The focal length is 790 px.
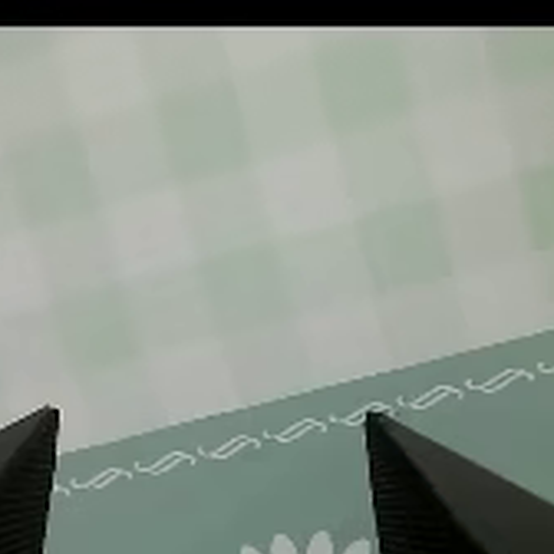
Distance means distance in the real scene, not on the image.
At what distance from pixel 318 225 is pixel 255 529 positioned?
16.0 cm

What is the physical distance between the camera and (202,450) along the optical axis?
1.315 ft

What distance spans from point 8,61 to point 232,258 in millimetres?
142

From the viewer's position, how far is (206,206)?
1.259 ft

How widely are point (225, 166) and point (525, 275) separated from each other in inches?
6.01

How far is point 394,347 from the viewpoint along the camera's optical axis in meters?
0.394

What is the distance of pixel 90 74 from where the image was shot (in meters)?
0.374

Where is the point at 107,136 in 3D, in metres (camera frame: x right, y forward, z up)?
(-0.081, 0.379, 0.067)

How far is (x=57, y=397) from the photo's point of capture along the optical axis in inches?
15.62

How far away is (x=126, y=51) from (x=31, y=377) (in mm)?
168

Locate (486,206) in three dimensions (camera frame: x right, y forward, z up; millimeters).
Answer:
(98, 384, 33)

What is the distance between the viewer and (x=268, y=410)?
1.306 ft

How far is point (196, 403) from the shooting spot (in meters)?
0.398

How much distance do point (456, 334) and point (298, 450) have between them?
0.097m

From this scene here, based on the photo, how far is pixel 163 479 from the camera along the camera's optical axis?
40.3 cm

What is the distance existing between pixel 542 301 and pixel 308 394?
12.1 centimetres

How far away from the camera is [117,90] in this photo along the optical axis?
37.5 cm

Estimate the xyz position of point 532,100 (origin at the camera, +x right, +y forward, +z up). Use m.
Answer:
(0.117, 0.376, 0.081)
